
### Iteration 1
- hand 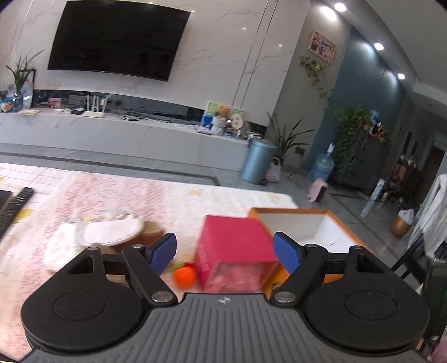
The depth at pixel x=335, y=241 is 0.5 m.

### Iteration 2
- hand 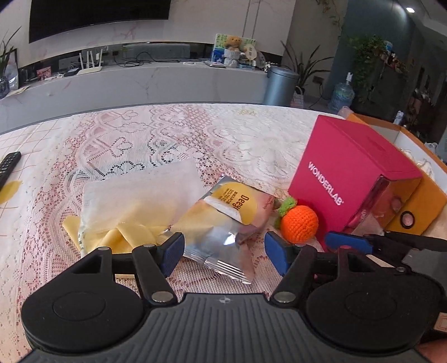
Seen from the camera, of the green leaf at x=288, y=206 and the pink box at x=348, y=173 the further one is the green leaf.
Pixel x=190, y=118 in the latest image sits 0.4 m from the camera.
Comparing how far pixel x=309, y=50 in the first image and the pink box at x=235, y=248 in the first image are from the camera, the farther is pixel x=309, y=50 in the first image.
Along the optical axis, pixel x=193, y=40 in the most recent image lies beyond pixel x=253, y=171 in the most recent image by 1.1 m.
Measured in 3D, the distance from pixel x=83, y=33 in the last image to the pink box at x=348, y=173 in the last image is 1.9 m.
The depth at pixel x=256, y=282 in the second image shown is 0.2 m.
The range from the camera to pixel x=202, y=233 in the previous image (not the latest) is 0.4 m.
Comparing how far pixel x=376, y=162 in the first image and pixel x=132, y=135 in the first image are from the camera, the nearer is pixel x=132, y=135 in the first image.
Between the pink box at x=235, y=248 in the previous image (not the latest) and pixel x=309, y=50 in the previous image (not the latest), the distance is 2.4 m.
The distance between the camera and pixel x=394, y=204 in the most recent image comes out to 0.2 m.
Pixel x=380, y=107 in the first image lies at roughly 2.5 m from the camera.
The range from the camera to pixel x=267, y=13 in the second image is 1.4 m.
